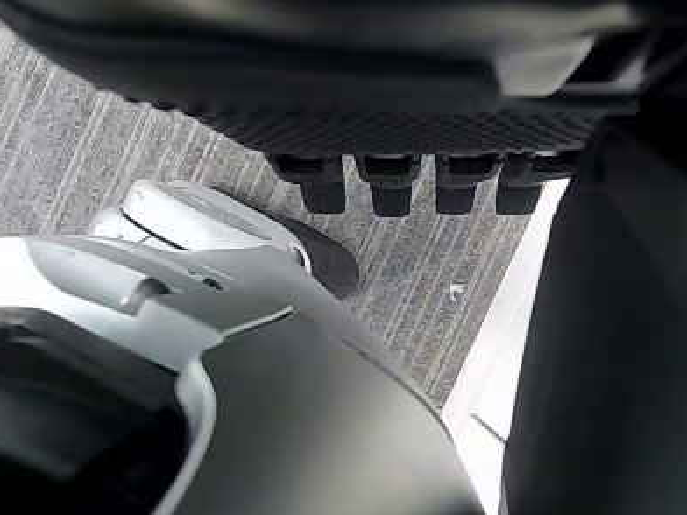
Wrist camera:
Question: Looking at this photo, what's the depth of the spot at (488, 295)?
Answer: 60.8 centimetres

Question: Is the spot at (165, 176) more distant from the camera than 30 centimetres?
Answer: yes

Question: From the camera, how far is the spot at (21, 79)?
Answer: 61.0 centimetres

